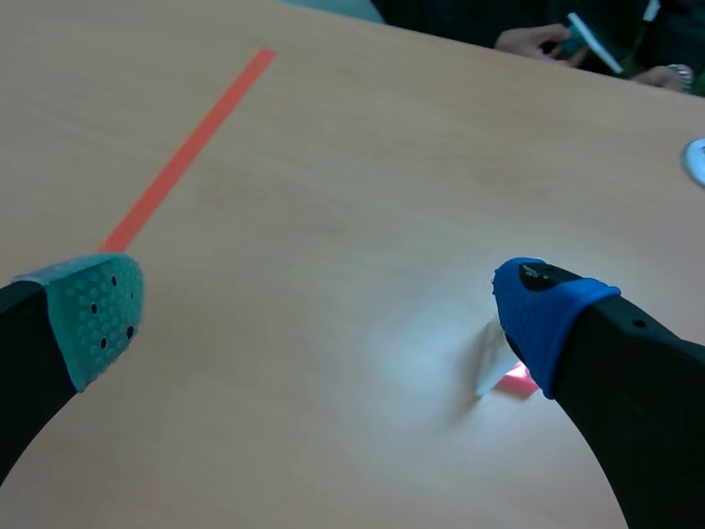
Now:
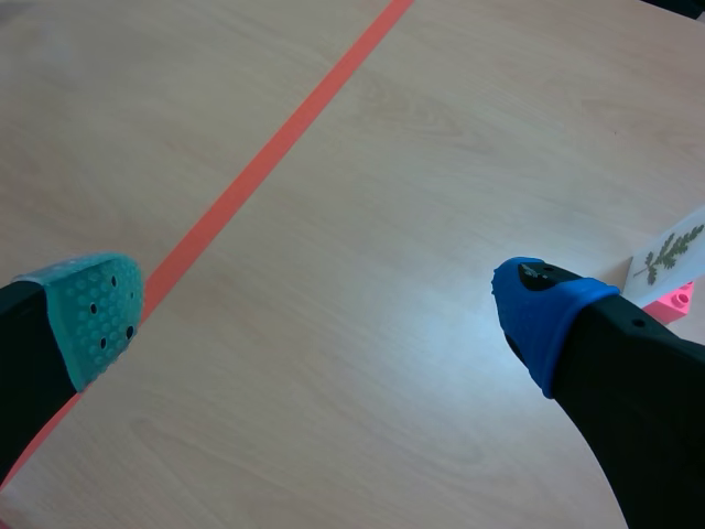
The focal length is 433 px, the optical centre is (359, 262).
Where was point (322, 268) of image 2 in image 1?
[145, 391]
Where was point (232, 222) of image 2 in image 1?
hidden
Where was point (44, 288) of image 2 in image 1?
on the gripper
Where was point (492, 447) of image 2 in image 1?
out of view
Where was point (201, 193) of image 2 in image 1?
hidden
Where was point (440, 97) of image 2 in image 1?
[282, 175]
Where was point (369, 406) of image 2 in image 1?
out of view
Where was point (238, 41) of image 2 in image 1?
[70, 144]
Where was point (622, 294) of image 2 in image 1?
[481, 368]
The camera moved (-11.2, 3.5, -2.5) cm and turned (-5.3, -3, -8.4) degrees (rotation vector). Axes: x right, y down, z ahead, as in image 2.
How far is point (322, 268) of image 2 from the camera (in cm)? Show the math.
In image 1: (145, 391)
Lens distortion: small
Without the rotation = (145, 391) rotated by (5.3, 3, 8.4) degrees = (163, 317)
Shift in x = 163 - 322 = -159 px
Pixels from centre = 163 - 359 = -196 px
Depth = (focal length * move right - pixels from centre * move ahead) / shift = (433 * (-11.2) - (-196) * (-2.5)) / (-159) = (-4849.6 - 490) / (-159) = -5339.6 / (-159) = 33.6 cm
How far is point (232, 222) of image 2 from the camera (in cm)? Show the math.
In image 1: hidden, so can't triangulate
Depth: about 34.4 cm
